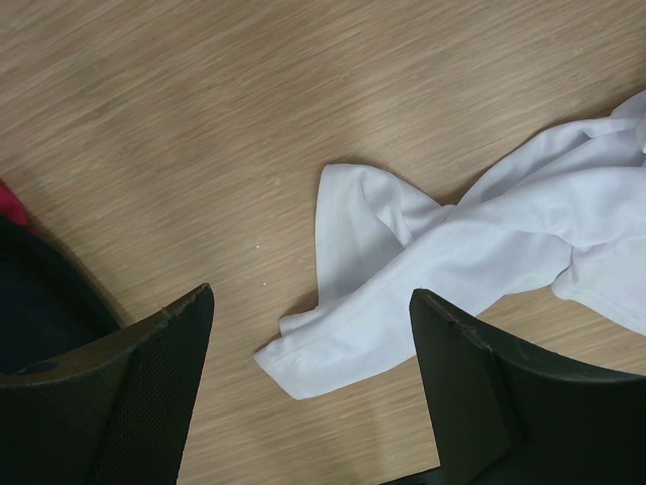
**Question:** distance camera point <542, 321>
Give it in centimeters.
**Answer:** 38.0 centimeters

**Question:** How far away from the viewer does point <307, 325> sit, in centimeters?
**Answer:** 35.6 centimeters

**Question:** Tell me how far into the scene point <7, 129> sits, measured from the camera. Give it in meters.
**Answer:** 0.313 meters

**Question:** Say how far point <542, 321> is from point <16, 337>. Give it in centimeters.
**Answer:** 46.1 centimeters

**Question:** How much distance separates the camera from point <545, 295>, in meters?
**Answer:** 0.368 meters

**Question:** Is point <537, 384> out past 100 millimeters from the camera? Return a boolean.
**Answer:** false

